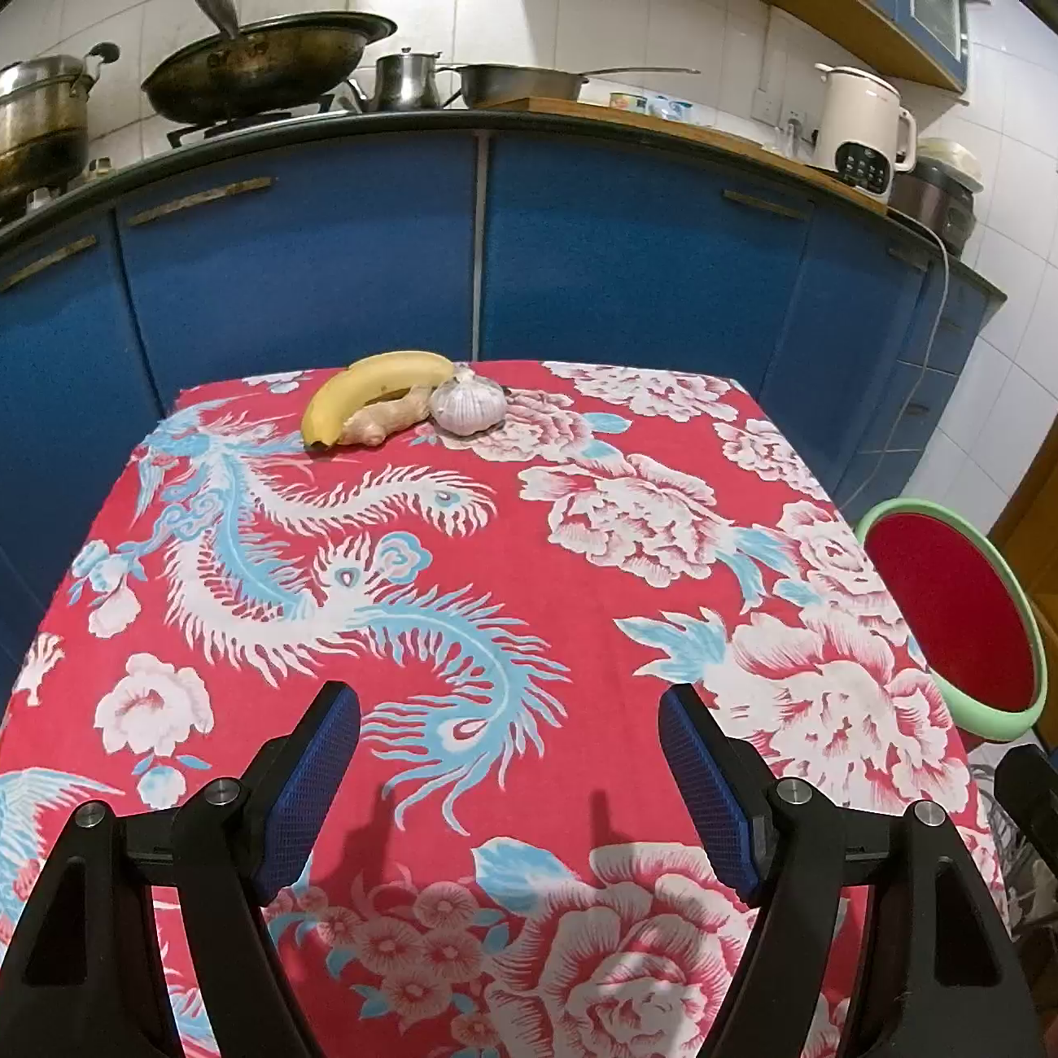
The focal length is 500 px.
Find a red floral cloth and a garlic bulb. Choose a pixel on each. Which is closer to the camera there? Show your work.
Red floral cloth: pixel (509, 883), depth: about 15.9 cm
Garlic bulb: pixel (468, 402), depth: about 33.5 cm
Compare the depths: 15.9 < 33.5
Closer: red floral cloth
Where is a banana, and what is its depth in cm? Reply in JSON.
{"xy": [378, 376], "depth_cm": 36.4}
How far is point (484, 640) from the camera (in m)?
0.24
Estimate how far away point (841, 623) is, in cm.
25.3
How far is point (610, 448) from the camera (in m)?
0.35
